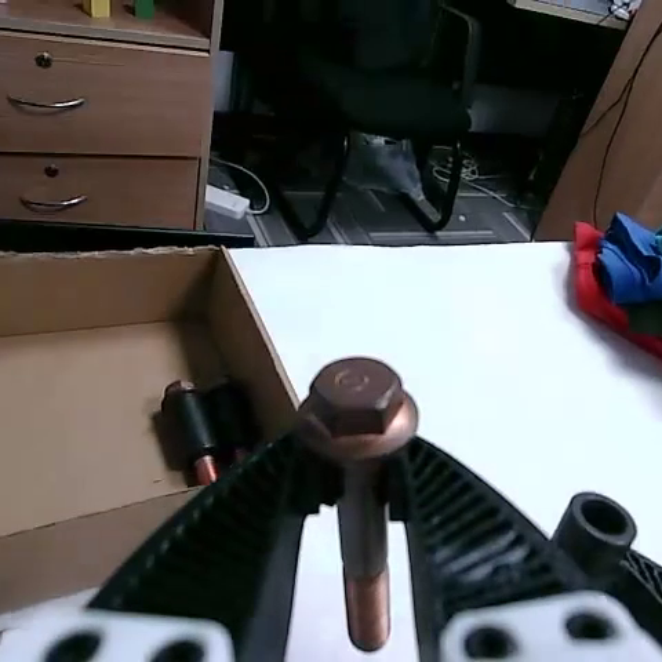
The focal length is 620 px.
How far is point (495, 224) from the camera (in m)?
2.218
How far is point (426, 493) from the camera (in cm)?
11.0
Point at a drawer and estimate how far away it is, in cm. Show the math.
Position in the image: (25, 93)
Edges: (76, 152), (78, 40)
Apparent size = √((78 − 76)² + (152 − 40)²) = 112 px
Real size ≈ 18.4 cm
Depth = focal length × real size ÷ apparent size = 620 × 18.4 ÷ 112 = 101.9 cm
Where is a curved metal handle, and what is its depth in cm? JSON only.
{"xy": [47, 207], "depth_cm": 111.0}
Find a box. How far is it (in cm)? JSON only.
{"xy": [65, 345], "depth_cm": 34.1}
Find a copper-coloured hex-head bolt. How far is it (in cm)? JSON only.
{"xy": [356, 413], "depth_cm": 11.7}
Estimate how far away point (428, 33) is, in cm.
187.8
